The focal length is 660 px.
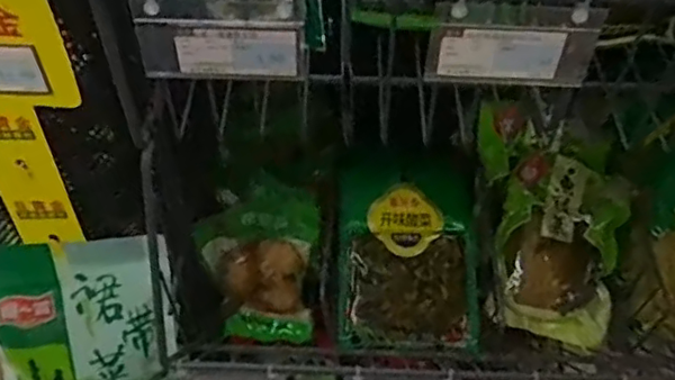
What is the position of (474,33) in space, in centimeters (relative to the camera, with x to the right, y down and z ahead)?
(8.2, -9.4, 39.9)

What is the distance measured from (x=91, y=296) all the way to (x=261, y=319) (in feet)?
0.658

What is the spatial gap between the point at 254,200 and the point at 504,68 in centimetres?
35.2

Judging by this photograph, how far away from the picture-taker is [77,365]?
1.974 feet

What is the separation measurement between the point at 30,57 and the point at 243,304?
377 millimetres

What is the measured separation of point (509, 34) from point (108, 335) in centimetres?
43.0

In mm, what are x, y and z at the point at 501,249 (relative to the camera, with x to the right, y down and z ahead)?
(185, 67, 752)

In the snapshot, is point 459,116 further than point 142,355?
Yes

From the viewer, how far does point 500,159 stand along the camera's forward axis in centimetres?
75.6

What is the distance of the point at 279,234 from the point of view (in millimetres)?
703

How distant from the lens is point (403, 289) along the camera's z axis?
0.708 meters

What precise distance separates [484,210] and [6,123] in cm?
50.4

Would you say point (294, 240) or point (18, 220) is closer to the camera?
point (18, 220)

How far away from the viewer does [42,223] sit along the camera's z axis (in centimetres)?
53.7

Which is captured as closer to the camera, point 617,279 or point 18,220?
point 18,220

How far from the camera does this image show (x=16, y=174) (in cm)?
49.5

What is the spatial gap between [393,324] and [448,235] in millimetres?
115

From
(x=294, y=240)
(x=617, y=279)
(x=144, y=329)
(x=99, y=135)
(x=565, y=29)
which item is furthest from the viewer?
(x=617, y=279)

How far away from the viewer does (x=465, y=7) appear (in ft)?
1.256

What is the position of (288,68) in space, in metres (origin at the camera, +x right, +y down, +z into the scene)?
(-0.031, -0.078, 0.425)

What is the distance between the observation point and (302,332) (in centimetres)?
71.9

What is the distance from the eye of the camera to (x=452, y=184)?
75.5cm

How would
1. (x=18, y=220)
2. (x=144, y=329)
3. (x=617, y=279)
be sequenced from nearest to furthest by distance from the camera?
(x=18, y=220) → (x=144, y=329) → (x=617, y=279)
